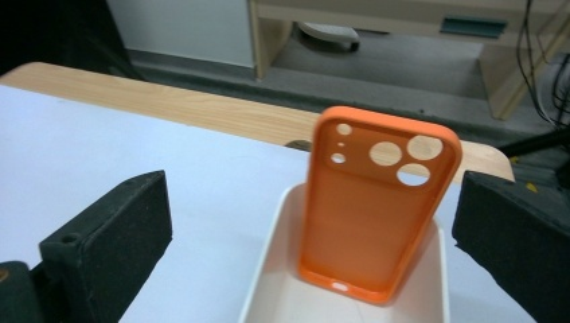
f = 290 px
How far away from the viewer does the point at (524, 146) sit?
38.9 in
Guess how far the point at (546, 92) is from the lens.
52.6 in
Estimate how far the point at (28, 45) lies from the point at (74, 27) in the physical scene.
8.2 in
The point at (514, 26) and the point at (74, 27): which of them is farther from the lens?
The point at (74, 27)
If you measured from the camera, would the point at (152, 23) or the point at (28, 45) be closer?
The point at (28, 45)
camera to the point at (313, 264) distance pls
9.1 in
